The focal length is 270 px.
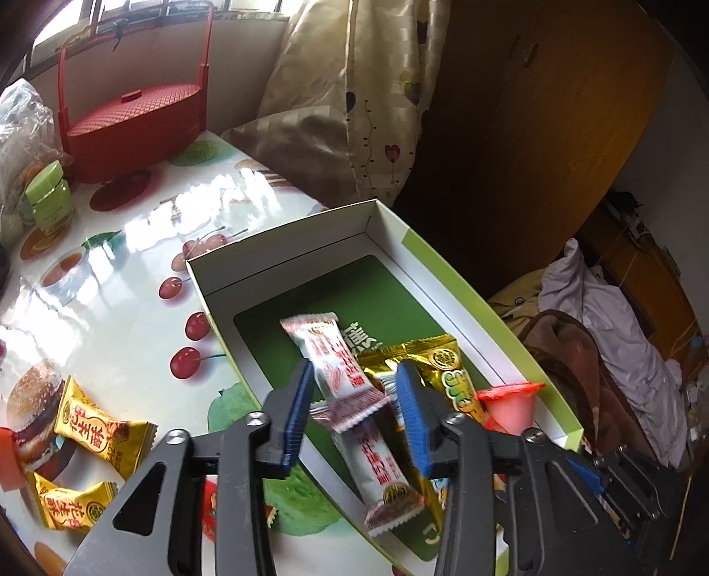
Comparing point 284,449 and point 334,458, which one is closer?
point 284,449

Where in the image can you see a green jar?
[48,195]

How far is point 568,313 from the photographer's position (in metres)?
0.640

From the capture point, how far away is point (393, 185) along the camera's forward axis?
21.61 inches

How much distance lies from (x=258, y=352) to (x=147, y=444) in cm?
8.5

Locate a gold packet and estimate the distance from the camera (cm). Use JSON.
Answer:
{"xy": [447, 368], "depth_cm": 14.7}

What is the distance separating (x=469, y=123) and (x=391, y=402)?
0.788 m

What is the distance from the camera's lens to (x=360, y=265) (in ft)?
0.676

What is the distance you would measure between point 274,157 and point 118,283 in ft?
1.399

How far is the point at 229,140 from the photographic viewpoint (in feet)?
1.559

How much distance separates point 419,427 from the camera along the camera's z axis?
79 mm

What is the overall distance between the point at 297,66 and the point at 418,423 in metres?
0.670

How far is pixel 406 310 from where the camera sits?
192 mm

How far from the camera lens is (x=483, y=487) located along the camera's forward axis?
49mm

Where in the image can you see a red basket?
(133,129)

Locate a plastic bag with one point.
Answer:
[22, 129]

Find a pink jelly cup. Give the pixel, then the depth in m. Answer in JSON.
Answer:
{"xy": [514, 408], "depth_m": 0.129}

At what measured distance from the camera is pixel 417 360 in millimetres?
151

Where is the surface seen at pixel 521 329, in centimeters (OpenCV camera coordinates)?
(47.0, 8.9, 64.4)

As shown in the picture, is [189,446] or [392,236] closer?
[189,446]

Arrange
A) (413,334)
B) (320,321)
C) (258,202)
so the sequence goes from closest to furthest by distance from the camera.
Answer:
(320,321)
(413,334)
(258,202)

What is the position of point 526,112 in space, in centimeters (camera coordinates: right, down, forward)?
(46.8, -49.5, 48.9)
